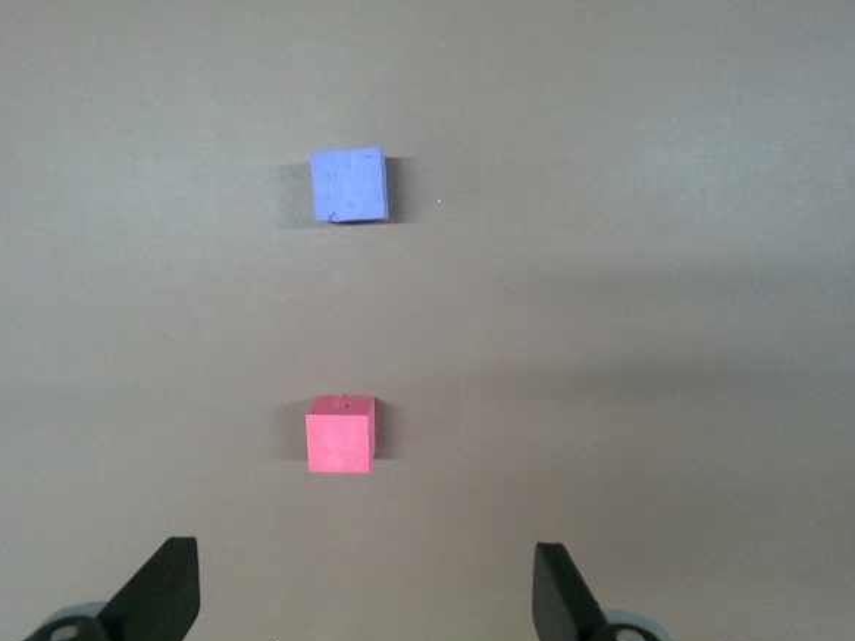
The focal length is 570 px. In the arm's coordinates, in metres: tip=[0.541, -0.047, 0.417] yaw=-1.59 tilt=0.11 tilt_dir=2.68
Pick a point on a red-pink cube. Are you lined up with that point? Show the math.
Red-pink cube: at (341, 422)
Spot straight below the gripper: (411, 343)
Gap right in the picture ≈ -0.066 m
Gap up in the picture ≈ -0.065 m
Picture right, in the arm's axes = (cos(yaw), sin(yaw)) = (cos(-1.59), sin(-1.59)) = (-0.019, -1.000)
Picture up, in the arm's axes = (-sin(yaw), cos(yaw)) = (1.000, -0.019)
Move = gap right * picture right + gap up * picture up = -0.066 * (-0.019, -1.000) + (-0.065) * (1.000, -0.019) = (-0.064, 0.067) m
New position = tip + move = (0.541, -0.047) + (-0.064, 0.067) = (0.477, 0.020) m
Distance to move = sqrt((-0.064)^2 + 0.067^2) = 0.093 m
Lined up (within 0.02 m)? 0.093 >= 0.02, so no
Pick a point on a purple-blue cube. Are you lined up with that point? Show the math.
Purple-blue cube: at (350, 187)
Spot straight below the gripper: (411, 343)
Gap right in the picture ≈ -0.048 m
Gap up in the picture ≈ 0.147 m
Picture right, in the arm's axes = (cos(yaw), sin(yaw)) = (cos(-1.59), sin(-1.59)) = (-0.019, -1.000)
Picture up, in the arm's axes = (-sin(yaw), cos(yaw)) = (1.000, -0.019)
Move = gap right * picture right + gap up * picture up = -0.048 * (-0.019, -1.000) + 0.147 * (1.000, -0.019) = (0.148, 0.045) m
New position = tip + move = (0.541, -0.047) + (0.148, 0.045) = (0.689, -0.002) m
Distance to move = sqrt(0.148^2 + 0.045^2) = 0.155 m
Lined up (within 0.02 m)? 0.155 >= 0.02, so no
